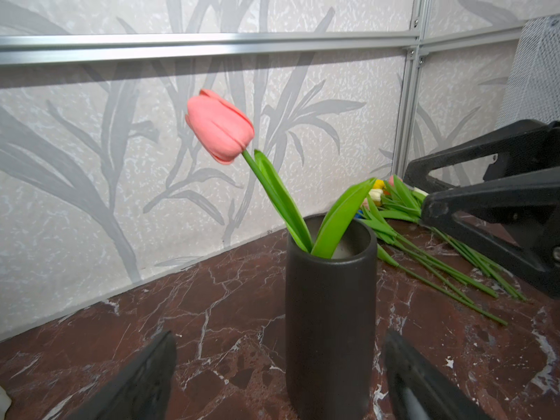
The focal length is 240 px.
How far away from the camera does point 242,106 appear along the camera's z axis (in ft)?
1.65

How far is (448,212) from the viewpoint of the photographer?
13.1cm

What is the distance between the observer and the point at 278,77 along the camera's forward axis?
519mm

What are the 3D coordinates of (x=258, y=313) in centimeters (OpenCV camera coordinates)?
(-3.7, 16.2, 39.5)

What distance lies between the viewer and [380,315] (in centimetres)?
37.3

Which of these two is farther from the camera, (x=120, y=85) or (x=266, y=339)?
(x=120, y=85)

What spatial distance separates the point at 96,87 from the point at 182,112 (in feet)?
0.43

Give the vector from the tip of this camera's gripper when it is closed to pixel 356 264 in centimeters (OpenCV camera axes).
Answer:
(5.6, -1.4, 7.4)

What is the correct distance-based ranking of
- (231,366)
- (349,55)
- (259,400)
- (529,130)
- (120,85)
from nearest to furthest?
(529,130), (259,400), (231,366), (120,85), (349,55)

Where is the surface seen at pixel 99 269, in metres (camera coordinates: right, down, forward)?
(-0.363, 0.111, 0.469)

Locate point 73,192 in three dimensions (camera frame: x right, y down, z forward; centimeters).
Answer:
(-36.2, -2.8, 40.8)

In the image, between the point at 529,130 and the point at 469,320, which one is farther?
the point at 469,320

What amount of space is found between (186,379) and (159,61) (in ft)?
1.54

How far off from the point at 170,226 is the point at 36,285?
0.802 ft

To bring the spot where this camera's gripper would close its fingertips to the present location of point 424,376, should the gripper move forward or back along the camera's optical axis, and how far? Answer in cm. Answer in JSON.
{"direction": "back", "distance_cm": 2.6}

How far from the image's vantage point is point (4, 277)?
0.40 meters

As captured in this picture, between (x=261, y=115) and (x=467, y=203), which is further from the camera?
(x=261, y=115)

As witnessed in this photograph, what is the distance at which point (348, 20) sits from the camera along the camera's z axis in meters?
0.55

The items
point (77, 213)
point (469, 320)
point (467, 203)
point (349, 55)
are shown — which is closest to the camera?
point (467, 203)

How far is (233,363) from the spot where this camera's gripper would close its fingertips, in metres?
0.29

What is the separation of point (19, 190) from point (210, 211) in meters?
0.31

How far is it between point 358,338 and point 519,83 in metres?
0.55

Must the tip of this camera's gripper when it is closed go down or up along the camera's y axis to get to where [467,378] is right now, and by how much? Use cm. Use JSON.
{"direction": "down", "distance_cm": 14.2}

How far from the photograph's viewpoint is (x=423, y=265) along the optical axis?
457mm

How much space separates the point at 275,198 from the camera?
183 millimetres

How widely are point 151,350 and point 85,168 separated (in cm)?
45.3

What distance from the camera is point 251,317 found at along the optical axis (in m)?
0.39
